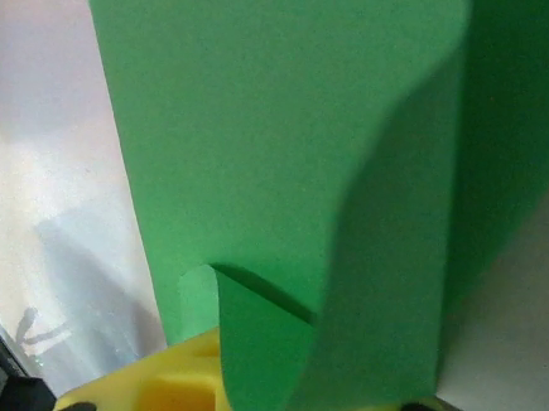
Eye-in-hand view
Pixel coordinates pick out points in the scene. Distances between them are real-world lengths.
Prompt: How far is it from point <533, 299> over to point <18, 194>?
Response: 7.2 in

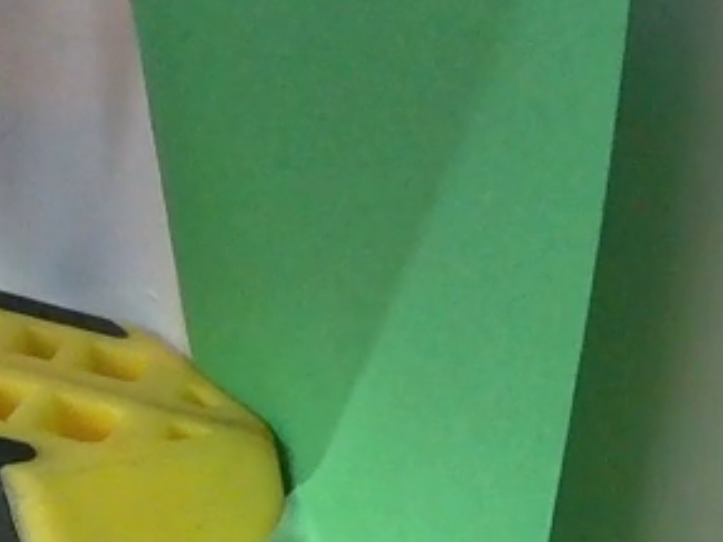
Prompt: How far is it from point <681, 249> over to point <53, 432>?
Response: 3.5 in

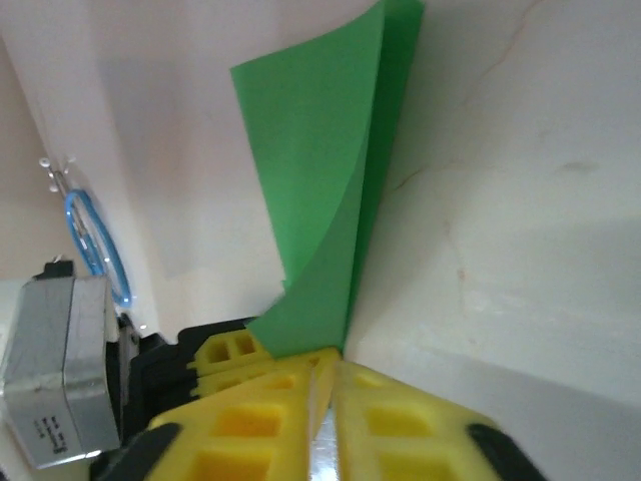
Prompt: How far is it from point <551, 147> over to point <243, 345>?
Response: 5.5 in

